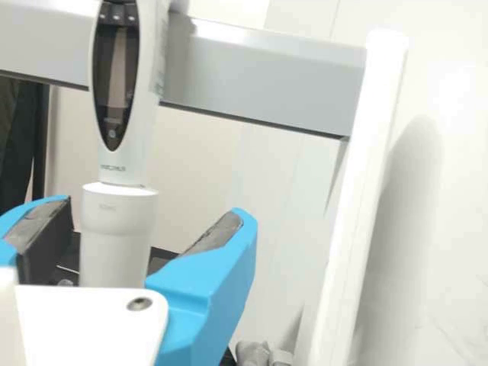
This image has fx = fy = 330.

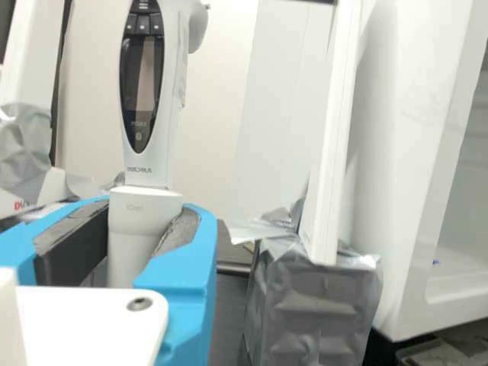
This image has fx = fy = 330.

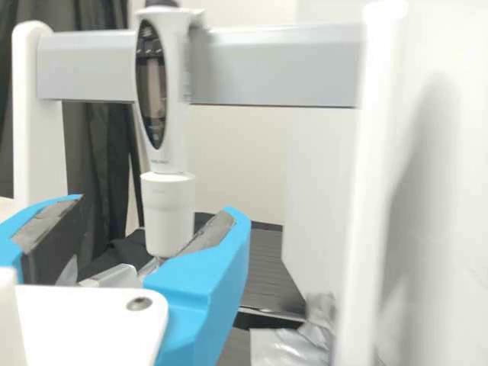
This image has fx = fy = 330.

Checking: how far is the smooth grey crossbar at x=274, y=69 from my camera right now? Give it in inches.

Around 8.5 inches.

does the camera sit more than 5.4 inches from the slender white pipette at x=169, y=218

yes

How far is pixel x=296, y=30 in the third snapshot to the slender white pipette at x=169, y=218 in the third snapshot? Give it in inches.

Best guess: 5.7 inches.

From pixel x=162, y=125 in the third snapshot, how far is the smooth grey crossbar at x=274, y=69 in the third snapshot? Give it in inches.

I'd say 3.2 inches.

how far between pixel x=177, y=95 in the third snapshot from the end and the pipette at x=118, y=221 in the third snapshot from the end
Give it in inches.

Roughly 3.0 inches.

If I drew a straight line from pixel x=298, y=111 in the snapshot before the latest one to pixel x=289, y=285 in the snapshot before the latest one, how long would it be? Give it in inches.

About 8.9 inches, straight-line.

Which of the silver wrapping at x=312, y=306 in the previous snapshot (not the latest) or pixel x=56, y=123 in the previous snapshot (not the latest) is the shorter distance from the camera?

The silver wrapping at x=312, y=306 in the previous snapshot (not the latest) is nearer the lens.

